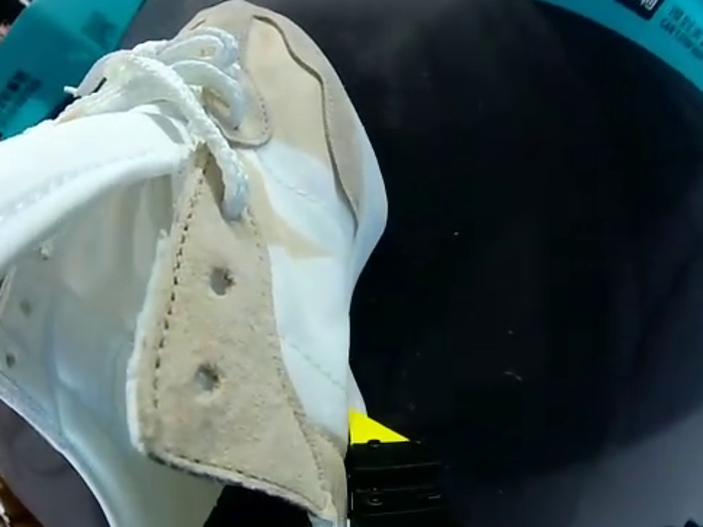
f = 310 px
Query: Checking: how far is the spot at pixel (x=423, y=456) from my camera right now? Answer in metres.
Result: Approximately 0.073 m
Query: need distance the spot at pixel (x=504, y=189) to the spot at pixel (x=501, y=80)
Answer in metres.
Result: Approximately 0.077 m
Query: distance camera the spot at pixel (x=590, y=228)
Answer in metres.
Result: Approximately 0.131 m
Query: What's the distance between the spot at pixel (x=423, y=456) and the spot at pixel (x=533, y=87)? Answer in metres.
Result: Approximately 0.204 m
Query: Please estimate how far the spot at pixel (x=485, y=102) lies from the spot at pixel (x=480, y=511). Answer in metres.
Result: Approximately 0.230 m
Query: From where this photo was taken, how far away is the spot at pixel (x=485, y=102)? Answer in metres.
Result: Approximately 0.145 m
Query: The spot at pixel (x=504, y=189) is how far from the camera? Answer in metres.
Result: Approximately 0.138 m
